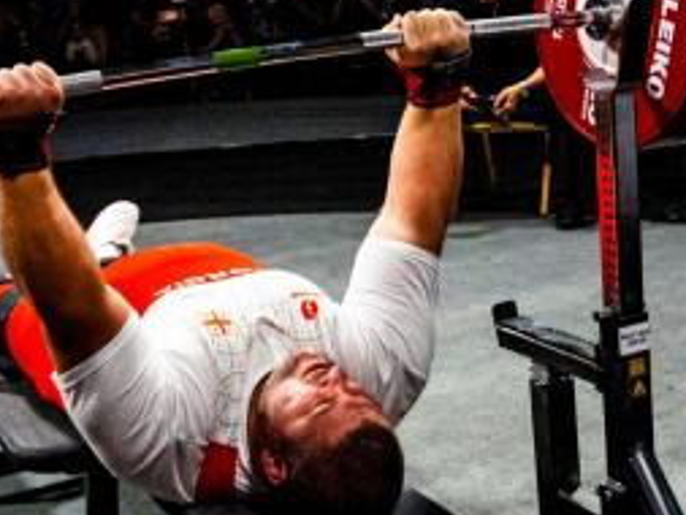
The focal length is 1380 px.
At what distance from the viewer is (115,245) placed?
3.18 m

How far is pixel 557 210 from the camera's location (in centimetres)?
511

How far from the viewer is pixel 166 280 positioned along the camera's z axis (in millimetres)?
2311

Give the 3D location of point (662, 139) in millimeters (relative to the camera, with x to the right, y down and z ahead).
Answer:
(495, -185, 2178)

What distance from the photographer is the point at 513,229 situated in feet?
16.8

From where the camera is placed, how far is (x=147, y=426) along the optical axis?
182 centimetres

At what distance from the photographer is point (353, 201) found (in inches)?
228

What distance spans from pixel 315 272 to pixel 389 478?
2.93 meters

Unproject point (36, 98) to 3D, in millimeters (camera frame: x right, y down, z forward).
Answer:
(-368, -190, 1628)

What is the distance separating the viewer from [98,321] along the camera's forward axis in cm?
175

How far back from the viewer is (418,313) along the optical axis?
2.06 meters

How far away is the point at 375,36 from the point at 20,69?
54cm

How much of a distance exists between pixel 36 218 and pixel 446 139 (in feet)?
2.29

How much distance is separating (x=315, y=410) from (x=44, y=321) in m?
0.37

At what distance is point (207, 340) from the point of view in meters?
1.93

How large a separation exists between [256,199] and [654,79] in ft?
13.0

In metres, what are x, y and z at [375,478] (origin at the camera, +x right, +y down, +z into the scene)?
(0.04, 0.28, 1.79)
